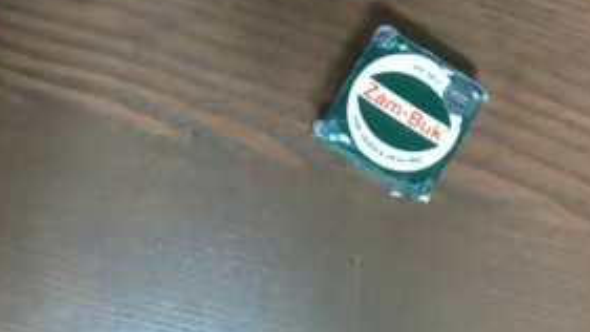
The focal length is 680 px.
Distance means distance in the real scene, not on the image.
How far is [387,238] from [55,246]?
0.162 m

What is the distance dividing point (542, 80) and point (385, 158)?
101 mm

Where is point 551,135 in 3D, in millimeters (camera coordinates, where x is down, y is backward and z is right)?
(-16, -351, 135)

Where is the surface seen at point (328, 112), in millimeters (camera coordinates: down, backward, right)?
(-25, -324, 17)

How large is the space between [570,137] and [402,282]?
0.387 feet

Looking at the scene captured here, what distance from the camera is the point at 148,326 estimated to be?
0.335 meters

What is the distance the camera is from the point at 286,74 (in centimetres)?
34.5

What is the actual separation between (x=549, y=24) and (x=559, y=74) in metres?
0.027

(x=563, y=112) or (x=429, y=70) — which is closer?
(x=429, y=70)

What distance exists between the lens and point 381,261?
0.343 metres

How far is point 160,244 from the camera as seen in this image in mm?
337

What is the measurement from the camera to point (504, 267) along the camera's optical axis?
1.135 feet

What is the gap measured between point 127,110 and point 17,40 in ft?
0.196

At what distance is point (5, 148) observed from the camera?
0.336 metres

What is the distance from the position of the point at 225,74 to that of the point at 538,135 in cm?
16.4

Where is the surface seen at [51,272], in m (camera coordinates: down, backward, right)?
(0.051, -0.334, -0.116)

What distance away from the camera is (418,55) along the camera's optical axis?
32.5cm

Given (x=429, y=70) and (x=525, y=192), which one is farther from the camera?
(x=525, y=192)

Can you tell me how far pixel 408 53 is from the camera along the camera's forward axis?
0.325 metres

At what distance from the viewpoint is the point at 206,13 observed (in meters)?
0.345
